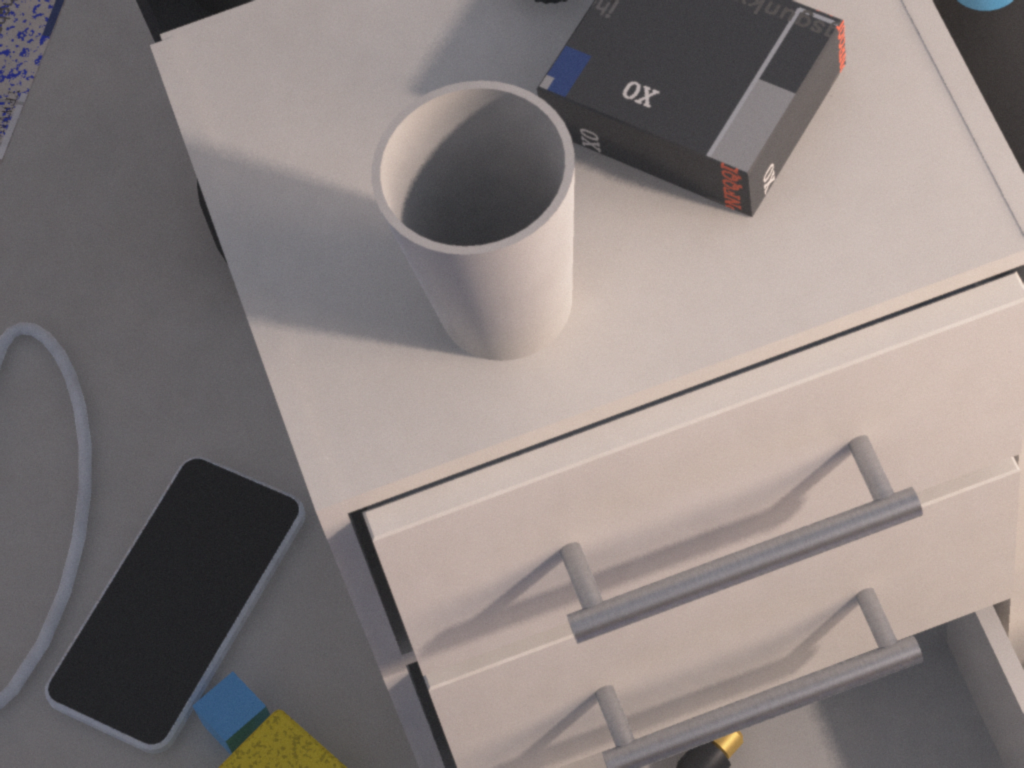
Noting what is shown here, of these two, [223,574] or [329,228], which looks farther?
[223,574]

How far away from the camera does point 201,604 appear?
4.757ft

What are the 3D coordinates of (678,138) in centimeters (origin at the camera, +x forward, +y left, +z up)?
(103.8, -5.7, 8.4)

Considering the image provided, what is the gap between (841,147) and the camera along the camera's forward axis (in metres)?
1.062

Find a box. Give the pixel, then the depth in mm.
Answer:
[697,88], 1047 mm

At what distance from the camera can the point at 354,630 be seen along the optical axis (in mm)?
1443

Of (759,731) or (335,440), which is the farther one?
(759,731)

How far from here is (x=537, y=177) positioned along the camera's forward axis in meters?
1.013

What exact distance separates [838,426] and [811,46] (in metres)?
0.134

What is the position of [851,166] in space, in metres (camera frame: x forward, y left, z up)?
(1.058, -0.119, 0.076)

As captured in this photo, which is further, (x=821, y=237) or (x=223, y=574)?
(x=223, y=574)

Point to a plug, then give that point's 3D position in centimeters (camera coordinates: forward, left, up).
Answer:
(712,753), at (135.8, -9.0, -16.6)

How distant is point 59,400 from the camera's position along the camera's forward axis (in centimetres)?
152.3

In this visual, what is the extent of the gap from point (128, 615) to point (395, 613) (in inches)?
13.40

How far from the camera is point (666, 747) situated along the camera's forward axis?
3.854 feet

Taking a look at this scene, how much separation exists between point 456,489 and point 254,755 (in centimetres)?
39.0

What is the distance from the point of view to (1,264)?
156.6cm

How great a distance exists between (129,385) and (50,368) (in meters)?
0.043

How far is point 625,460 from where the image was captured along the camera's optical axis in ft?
3.403
